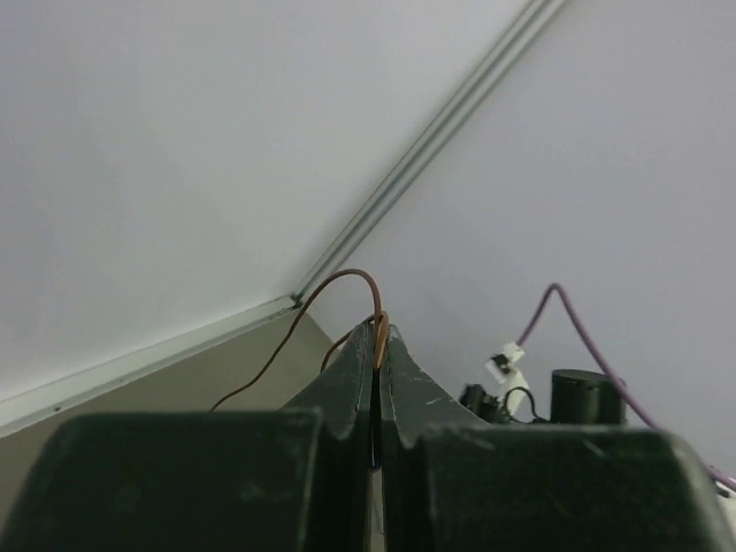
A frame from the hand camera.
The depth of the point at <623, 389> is 433 mm.
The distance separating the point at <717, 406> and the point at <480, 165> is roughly 449 mm.
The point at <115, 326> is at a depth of 450 mm.
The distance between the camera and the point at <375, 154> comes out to 606 mm.
